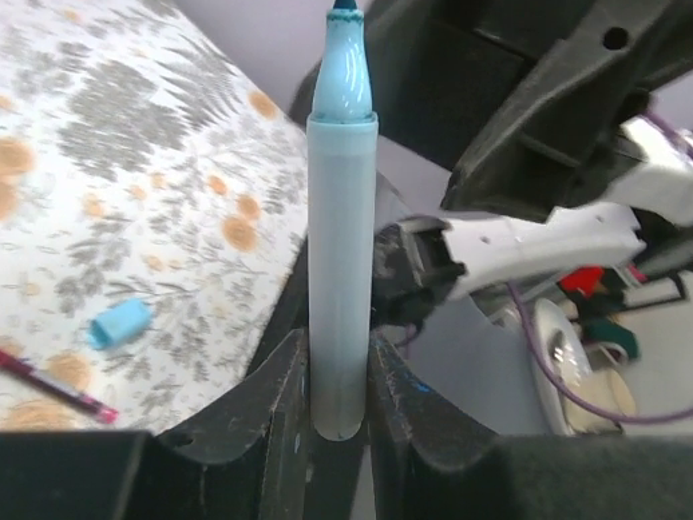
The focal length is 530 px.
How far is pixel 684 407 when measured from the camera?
2.27 metres

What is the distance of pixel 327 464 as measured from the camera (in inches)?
17.97

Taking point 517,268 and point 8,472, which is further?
point 517,268

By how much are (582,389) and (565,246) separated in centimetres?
44.2

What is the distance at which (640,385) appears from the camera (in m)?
2.47

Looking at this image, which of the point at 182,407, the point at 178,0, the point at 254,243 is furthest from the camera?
the point at 178,0

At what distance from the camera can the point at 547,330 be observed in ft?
2.94

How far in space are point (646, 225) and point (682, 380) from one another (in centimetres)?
230.9

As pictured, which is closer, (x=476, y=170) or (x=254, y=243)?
(x=476, y=170)

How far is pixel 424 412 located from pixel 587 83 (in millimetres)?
145

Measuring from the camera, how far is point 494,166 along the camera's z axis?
0.512ft

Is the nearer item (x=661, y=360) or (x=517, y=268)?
(x=517, y=268)

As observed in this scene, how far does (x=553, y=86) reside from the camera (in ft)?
0.51

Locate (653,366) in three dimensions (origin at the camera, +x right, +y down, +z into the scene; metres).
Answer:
(1.472, 0.513, 2.488)

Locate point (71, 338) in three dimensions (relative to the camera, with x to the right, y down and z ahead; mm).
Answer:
(-187, 54, 351)

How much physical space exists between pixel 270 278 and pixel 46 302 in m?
0.21

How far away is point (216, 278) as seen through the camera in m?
0.47

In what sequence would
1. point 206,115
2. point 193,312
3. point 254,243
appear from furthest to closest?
point 206,115 → point 254,243 → point 193,312

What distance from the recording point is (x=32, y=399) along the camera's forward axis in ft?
1.04

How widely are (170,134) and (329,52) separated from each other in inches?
17.94

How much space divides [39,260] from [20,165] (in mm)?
79

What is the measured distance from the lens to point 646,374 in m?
2.48

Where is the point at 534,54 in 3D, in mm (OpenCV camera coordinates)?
(69, -75, 194)
